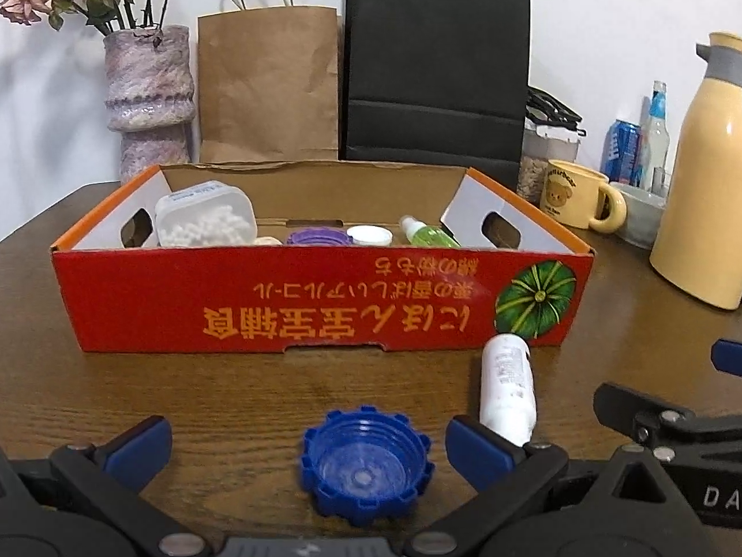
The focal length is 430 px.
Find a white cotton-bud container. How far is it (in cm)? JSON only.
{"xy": [212, 213], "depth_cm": 28.3}
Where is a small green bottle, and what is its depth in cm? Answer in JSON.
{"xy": [420, 234], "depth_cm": 36.3}
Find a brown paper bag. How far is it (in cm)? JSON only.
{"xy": [266, 64], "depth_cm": 54.0}
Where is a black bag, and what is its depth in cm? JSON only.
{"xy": [435, 48], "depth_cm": 48.1}
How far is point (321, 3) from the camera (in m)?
0.538
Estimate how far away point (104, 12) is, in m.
0.442
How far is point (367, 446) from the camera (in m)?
0.174
